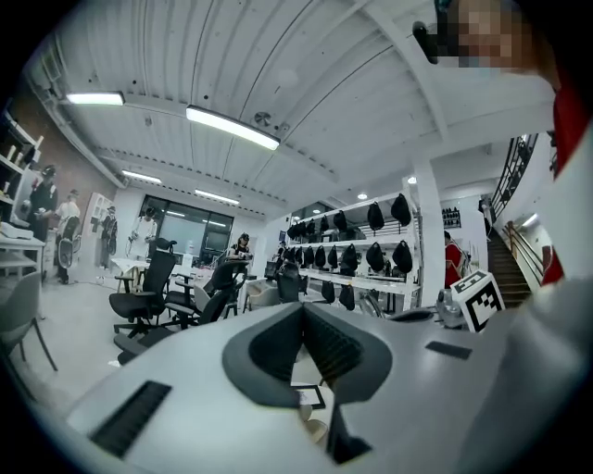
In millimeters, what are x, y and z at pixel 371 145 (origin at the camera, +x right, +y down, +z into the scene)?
(1071, -1334, 1741)

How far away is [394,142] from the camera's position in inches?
61.55

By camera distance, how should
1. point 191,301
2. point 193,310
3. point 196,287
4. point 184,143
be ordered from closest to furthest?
1. point 193,310
2. point 196,287
3. point 191,301
4. point 184,143

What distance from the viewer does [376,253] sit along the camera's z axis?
1.130 m

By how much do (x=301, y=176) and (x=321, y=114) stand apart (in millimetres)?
1456

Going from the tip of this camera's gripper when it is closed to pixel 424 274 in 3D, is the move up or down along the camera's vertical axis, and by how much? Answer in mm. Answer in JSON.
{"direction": "down", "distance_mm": 353}

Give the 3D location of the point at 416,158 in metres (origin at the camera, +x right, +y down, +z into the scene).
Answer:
(1.513, -0.988, 1.354)

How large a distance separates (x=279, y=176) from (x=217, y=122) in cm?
177.1

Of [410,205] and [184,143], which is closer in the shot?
[410,205]

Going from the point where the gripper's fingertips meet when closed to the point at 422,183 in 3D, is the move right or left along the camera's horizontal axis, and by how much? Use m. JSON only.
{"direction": "right", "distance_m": 1.454}

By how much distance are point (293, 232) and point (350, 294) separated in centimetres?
144.2

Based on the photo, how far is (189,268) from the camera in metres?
3.798

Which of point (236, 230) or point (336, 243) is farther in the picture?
point (236, 230)

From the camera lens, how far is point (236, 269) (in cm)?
70.4

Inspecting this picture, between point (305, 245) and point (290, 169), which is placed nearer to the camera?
point (305, 245)

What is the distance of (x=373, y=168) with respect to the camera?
2.046 metres

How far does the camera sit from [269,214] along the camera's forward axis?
197.81 inches

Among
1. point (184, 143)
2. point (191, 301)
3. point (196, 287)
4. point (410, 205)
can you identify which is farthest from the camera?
point (184, 143)

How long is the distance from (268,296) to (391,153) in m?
2.803

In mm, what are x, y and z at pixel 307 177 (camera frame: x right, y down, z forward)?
(169, -1228, 2830)

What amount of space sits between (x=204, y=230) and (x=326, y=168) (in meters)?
4.175

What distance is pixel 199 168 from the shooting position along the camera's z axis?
2685 mm

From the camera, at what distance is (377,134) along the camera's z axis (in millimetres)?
1527

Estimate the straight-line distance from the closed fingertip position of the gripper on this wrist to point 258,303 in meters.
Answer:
1.883

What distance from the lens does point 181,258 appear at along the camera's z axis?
3677mm

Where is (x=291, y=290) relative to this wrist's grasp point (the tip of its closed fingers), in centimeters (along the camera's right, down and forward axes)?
(-9.7, 58.1, 142.4)

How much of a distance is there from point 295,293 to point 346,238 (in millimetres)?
897
